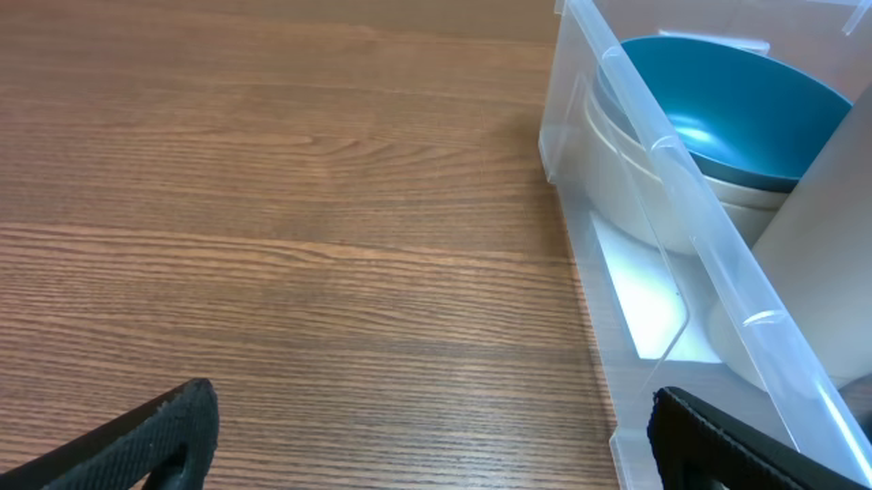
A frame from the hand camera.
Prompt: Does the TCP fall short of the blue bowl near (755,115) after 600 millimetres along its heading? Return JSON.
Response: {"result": false}

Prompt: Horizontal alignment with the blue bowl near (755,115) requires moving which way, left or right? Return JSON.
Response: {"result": "right"}

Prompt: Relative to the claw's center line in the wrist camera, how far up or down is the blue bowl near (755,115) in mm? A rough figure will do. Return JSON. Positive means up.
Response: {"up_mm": 15}

